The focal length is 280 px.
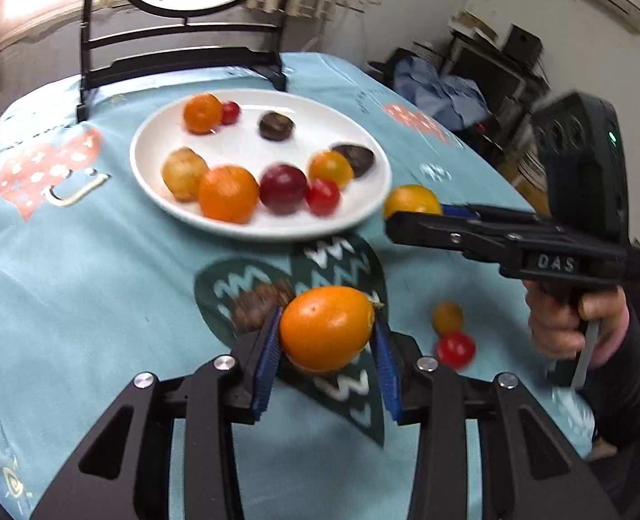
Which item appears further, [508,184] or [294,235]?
[508,184]

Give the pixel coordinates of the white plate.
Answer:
[145,172]

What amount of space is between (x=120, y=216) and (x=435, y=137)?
1.569 feet

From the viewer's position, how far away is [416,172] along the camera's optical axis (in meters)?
0.321

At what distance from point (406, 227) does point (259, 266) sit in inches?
4.16

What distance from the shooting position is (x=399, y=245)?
246 millimetres

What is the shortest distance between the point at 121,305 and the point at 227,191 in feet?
0.350

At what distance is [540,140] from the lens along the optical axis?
0.465 feet

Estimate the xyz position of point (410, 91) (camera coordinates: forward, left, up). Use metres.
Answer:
(0.973, -0.388, 0.712)

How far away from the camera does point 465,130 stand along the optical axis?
0.879 metres

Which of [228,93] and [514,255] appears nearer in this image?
[514,255]

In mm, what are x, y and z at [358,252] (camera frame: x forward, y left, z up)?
(229, -32, 6)

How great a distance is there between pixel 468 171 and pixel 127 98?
0.553 meters

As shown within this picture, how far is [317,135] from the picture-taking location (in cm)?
31.6

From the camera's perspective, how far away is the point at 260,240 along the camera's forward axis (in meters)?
0.205

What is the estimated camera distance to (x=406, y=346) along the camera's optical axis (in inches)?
3.53

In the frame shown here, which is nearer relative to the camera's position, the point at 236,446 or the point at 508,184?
the point at 236,446

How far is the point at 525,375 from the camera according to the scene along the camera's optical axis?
0.609 ft
